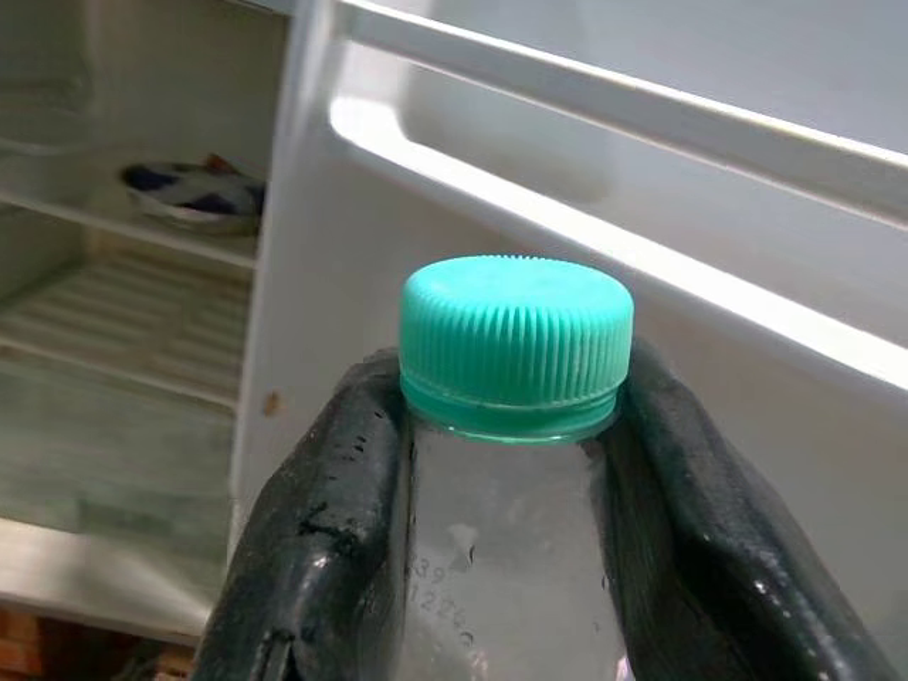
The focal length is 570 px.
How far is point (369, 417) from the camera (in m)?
0.071
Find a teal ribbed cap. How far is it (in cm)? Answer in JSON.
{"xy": [515, 344], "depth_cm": 6.5}
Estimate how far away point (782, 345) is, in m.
0.143
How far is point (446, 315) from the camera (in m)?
0.067
